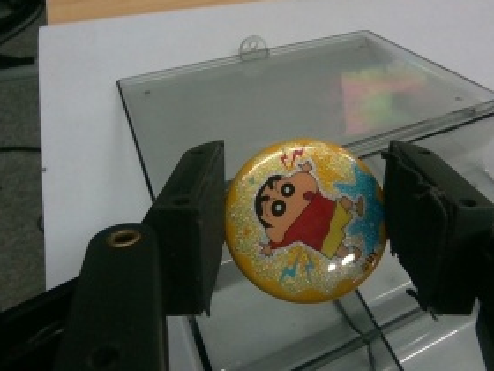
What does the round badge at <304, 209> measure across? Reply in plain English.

The round badge at <304, 209> is approximately 0.036 m in width.

